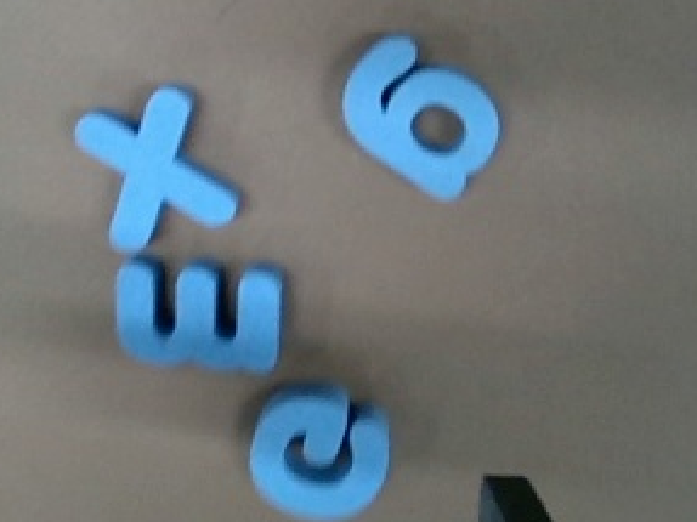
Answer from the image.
Report the depth value at the curled blue letter at (x=321, y=445). I need it in cm. Don't use digits.
Answer: Twenty-two centimetres.
Quick check: width of the curled blue letter at (x=321, y=445)? I need it in cm. Don't use digits.
Answer: Three centimetres.
